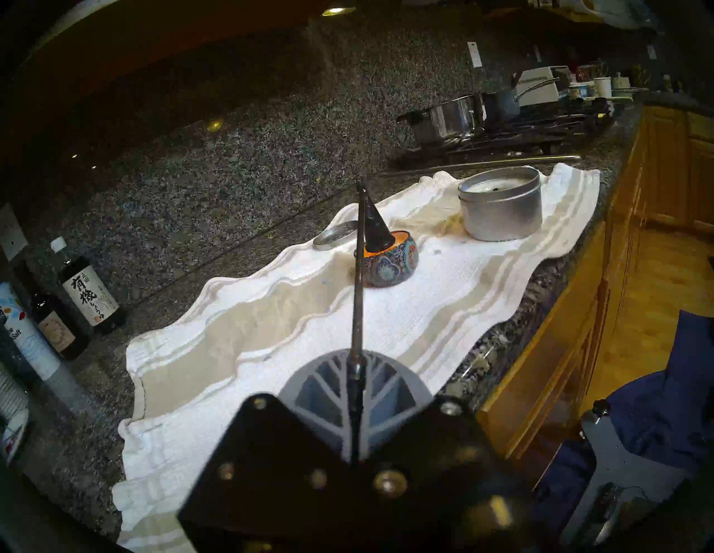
Relative to the camera, the blue patterned bowl @ [391, 263] sits at a depth of 9.5 in.
Relative to the camera, the spot at pixel [158, 133] sits at a depth of 19.6 in.
Relative to the camera, the spot at pixel [153, 431] sits at a depth of 7.0 in.
Relative to the camera, the spot at pixel [419, 174] sits at a depth of 25.5 in.
Relative to the camera, the spot at pixel [330, 274] sits at a depth of 12.5 in.
